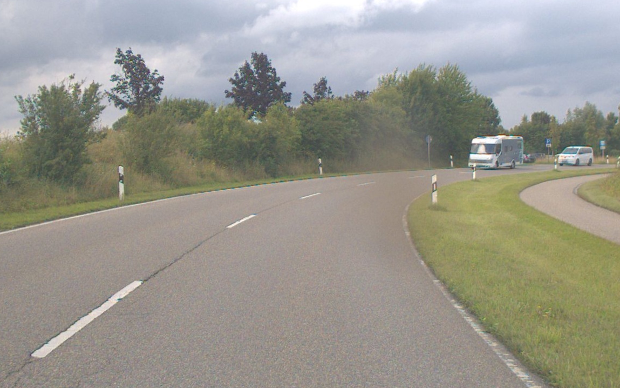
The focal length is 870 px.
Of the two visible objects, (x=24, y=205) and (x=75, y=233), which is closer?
(x=75, y=233)

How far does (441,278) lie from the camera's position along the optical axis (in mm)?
11275

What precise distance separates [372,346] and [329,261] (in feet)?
18.5

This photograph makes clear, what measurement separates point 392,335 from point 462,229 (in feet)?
34.6

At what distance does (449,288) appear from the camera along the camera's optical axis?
1051cm

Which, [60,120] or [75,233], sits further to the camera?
[60,120]

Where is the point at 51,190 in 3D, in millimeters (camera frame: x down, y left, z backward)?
(-97, 7966, -26766)

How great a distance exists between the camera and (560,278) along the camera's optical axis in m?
11.4

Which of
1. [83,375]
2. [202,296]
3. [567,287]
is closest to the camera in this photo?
[83,375]

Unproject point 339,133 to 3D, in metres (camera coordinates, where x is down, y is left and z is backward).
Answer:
(-4.18, -2.16, -62.99)

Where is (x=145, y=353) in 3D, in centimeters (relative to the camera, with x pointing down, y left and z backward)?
(117, 126, -673)

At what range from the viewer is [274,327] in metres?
7.87

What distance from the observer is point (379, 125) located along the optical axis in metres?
68.8

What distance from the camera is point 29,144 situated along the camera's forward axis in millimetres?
28652

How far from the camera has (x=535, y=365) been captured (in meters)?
6.51

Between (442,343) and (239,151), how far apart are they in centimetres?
4133

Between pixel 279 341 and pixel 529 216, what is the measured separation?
51.1 feet

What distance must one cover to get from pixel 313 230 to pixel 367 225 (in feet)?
6.01

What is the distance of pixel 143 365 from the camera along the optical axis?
6.39 metres

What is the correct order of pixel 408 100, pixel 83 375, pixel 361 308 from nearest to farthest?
pixel 83 375
pixel 361 308
pixel 408 100

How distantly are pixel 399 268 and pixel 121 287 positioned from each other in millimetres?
4081

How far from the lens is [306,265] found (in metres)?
12.4
